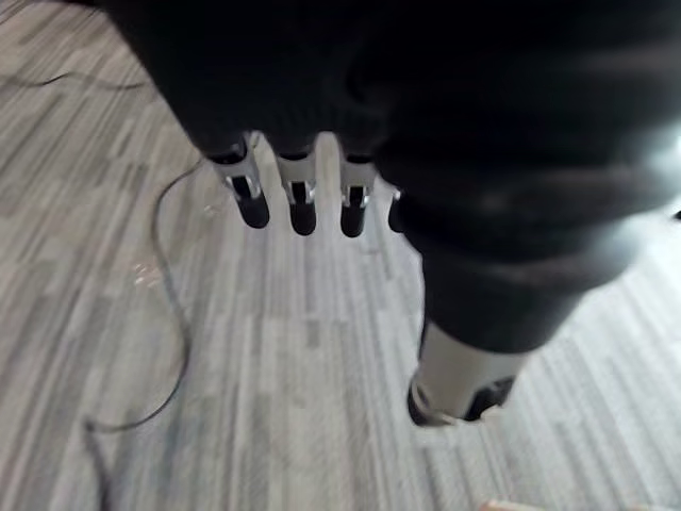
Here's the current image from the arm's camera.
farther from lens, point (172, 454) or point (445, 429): point (445, 429)
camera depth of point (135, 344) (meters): 0.566
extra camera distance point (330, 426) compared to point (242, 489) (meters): 0.092
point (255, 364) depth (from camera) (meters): 0.612
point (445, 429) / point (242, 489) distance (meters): 0.384
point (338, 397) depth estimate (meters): 0.618
